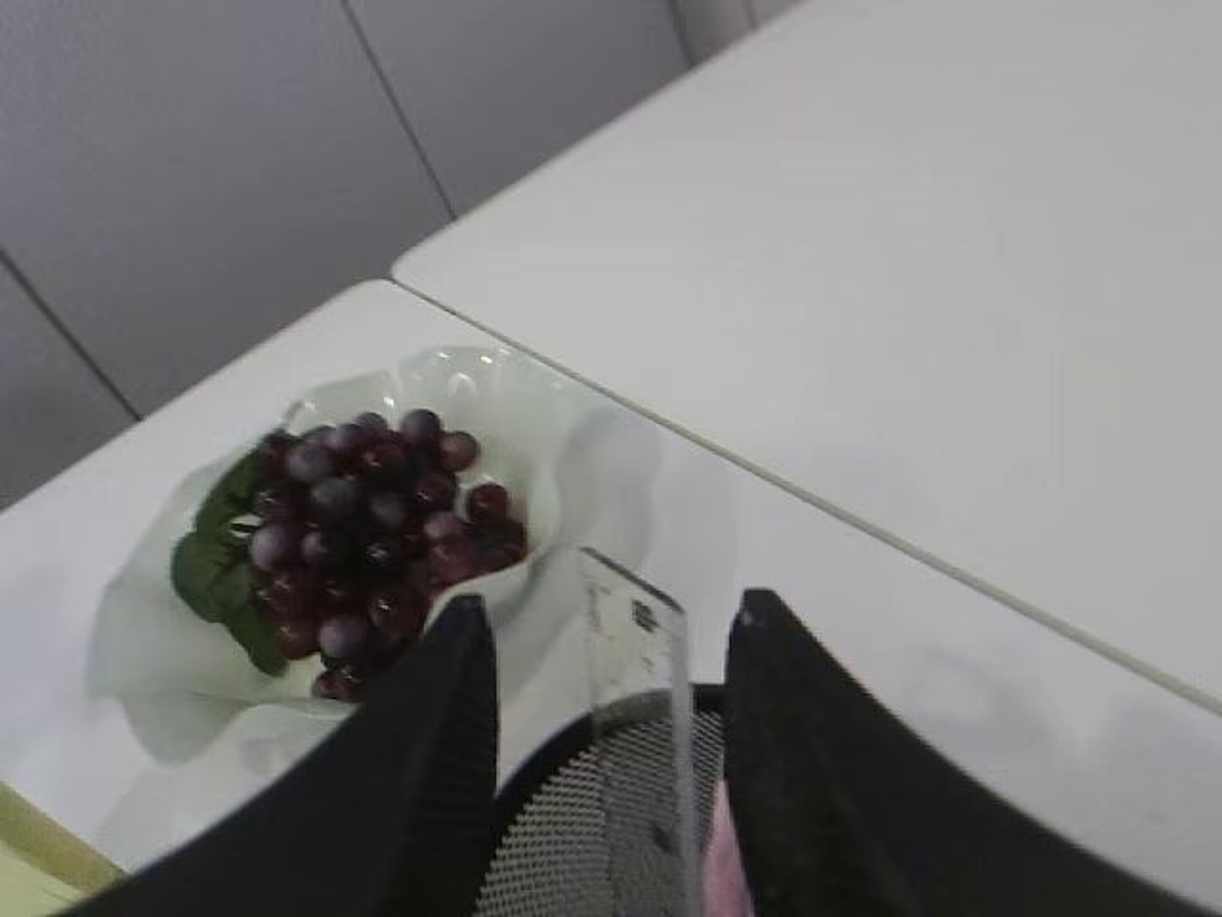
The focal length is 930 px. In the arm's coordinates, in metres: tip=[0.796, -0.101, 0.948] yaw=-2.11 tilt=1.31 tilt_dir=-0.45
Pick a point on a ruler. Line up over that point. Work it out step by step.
Ruler: pixel (640, 698)
Spot straight below the gripper: (727, 855)
Offset right in the image ≈ -0.008 m
Offset up in the image ≈ 0.020 m
Image right, in the arm's axes = (cos(yaw), sin(yaw)) = (cos(-2.11), sin(-2.11)) = (-0.513, -0.858)
Image up, in the arm's axes = (-sin(yaw), cos(yaw)) = (0.858, -0.513)
Move = offset right · image right + offset up · image up = -0.008 · (-0.513, -0.858) + 0.020 · (0.858, -0.513) = (0.021, -0.003) m
Goal = tip + move = (0.796, -0.101) + (0.021, -0.003) = (0.817, -0.104) m
Distance to move = √(0.021² + (-0.003)²) = 0.021 m
Lined up before moving (within 0.02 m)? 0.021 ≥ 0.02, so no
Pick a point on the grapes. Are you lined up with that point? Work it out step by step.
Grapes: pixel (363, 532)
Spot straight below the gripper: (727, 855)
Offset right in the image ≈ -0.142 m
Offset up in the image ≈ 0.182 m
Image right, in the arm's axes = (cos(yaw), sin(yaw)) = (cos(-2.11), sin(-2.11)) = (-0.513, -0.858)
Image up, in the arm's axes = (-sin(yaw), cos(yaw)) = (0.858, -0.513)
Move = offset right · image right + offset up · image up = -0.142 · (-0.513, -0.858) + 0.182 · (0.858, -0.513) = (0.229, 0.028) m
Goal = tip + move = (0.796, -0.101) + (0.229, 0.028) = (1.025, -0.073) m
Distance to move = √(0.229² + 0.028²) = 0.231 m
Lined up (within 0.02 m)? 0.231 ≥ 0.02, so no
